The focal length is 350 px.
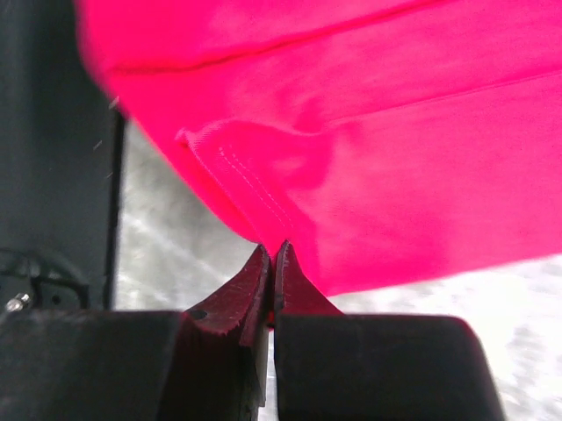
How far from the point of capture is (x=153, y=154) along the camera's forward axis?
0.201 meters

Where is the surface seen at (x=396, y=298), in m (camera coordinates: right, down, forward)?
(0.067, 0.055, 0.212)

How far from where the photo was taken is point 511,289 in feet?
0.676

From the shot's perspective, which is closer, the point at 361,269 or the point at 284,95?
the point at 284,95

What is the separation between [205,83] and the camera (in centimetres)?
18.9

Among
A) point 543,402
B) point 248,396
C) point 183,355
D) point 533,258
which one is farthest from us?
point 543,402

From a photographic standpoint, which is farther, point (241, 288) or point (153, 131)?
point (153, 131)

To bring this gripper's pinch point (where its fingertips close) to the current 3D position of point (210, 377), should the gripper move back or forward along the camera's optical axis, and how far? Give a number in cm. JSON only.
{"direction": "back", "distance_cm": 10.4}

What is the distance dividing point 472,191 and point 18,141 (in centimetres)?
26.7

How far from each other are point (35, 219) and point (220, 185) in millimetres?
123

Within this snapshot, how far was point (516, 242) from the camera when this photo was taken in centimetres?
19.9

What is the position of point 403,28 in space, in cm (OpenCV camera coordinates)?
(5.9, -9.2, 17.5)

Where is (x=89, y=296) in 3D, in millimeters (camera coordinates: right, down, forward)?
(-130, 58, 224)

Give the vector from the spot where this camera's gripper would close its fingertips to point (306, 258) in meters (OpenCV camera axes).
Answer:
(0.016, 0.011, 0.055)

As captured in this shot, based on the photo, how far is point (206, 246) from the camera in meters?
0.212

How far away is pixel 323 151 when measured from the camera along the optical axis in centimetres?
19.1

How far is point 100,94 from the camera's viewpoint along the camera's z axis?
0.194 metres

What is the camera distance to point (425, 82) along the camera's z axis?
0.181m

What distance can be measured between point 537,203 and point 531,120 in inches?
1.85

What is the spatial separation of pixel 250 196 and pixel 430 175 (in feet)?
0.337

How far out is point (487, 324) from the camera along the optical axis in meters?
0.212

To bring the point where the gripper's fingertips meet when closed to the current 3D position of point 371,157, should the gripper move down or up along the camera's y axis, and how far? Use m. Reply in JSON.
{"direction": "up", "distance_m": 0.047}

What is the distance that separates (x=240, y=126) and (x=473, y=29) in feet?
0.427

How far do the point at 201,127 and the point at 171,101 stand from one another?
23 mm

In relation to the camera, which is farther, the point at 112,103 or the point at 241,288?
the point at 112,103

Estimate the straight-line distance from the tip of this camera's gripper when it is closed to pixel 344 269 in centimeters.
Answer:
7.2

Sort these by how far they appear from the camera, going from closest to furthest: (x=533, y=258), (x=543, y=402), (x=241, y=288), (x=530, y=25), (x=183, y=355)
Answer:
(x=183, y=355)
(x=241, y=288)
(x=530, y=25)
(x=533, y=258)
(x=543, y=402)
